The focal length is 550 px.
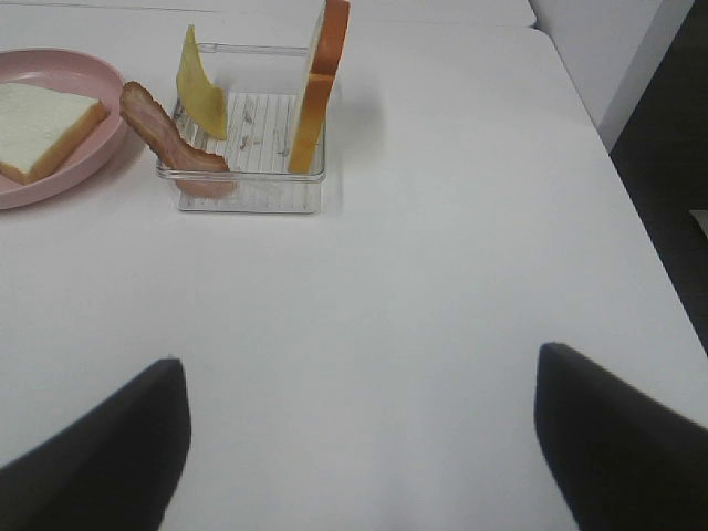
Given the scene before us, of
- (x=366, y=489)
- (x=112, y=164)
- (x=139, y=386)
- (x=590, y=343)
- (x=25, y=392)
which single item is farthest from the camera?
(x=112, y=164)

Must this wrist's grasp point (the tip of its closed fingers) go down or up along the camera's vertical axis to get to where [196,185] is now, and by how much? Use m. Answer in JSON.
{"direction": "up", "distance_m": 0.079}

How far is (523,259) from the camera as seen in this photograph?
0.451 meters

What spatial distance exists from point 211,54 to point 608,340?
0.438 metres

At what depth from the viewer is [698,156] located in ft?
5.178

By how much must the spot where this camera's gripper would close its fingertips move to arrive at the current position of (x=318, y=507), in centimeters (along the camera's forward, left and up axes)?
(20.1, 2.1, -12.0)

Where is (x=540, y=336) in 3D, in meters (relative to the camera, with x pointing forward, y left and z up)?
(0.405, -0.135, -0.067)

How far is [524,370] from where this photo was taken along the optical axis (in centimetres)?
38.6

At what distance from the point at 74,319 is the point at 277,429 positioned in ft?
0.549

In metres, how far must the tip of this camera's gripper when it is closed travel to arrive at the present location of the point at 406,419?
0.252

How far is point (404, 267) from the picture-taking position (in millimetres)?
439

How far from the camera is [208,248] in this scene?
0.440 metres

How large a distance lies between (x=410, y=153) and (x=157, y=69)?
0.946ft

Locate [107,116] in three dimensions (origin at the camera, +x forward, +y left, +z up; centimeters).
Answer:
(52.7, 23.3, 12.2)

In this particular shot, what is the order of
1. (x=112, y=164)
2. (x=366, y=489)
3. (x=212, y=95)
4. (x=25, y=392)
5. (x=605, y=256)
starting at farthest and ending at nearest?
(x=212, y=95), (x=112, y=164), (x=605, y=256), (x=25, y=392), (x=366, y=489)

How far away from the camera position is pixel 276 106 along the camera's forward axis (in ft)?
1.842

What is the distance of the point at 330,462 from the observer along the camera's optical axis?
13.28 inches

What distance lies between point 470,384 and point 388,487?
8.9cm

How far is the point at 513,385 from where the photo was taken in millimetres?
378

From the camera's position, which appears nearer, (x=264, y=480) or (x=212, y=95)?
(x=264, y=480)

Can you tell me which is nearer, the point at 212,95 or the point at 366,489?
the point at 366,489

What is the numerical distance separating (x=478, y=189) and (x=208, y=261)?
24.5 cm

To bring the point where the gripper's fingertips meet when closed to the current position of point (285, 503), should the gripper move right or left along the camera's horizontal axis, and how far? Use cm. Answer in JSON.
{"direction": "left", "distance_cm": 4.0}

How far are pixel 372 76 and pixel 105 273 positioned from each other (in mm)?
346

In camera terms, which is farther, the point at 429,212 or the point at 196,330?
the point at 429,212

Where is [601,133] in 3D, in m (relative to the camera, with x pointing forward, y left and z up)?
(0.580, -0.257, 0.117)

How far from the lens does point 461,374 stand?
38.0cm
